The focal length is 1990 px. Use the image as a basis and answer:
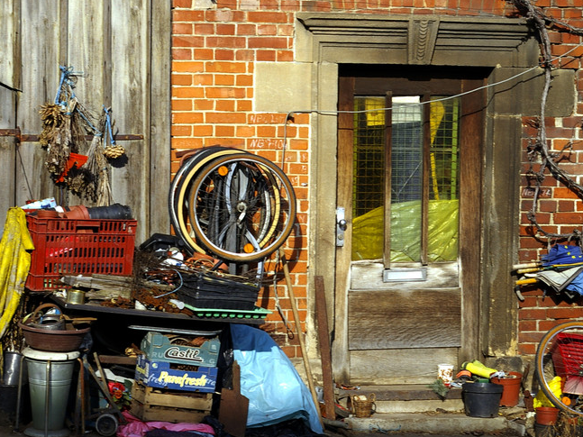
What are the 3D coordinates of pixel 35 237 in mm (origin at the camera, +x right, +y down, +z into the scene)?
(-1661, 123, 12903)

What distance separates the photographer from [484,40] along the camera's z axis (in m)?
15.1

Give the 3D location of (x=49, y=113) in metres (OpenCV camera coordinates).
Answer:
(-1.69, -0.73, 13.85)

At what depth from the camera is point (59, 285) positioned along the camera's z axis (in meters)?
12.9

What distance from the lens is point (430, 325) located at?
615 inches

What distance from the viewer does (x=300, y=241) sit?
14.8 meters

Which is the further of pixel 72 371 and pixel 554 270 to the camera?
pixel 554 270

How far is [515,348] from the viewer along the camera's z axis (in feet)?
50.5

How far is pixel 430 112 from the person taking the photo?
15.6 meters

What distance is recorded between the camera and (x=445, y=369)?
15.5m

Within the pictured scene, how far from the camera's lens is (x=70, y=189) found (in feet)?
46.8

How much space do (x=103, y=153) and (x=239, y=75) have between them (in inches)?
45.5

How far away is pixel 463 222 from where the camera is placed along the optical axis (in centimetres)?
1566

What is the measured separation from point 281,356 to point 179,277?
4.36 ft

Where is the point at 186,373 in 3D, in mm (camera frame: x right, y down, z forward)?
(-689, 1012, 12980)

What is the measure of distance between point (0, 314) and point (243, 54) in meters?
2.69

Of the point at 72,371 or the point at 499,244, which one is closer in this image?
the point at 72,371

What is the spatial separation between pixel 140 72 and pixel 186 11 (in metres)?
0.56

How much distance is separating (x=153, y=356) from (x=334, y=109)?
2.85 meters

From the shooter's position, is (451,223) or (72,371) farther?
(451,223)

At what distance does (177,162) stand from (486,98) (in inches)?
101
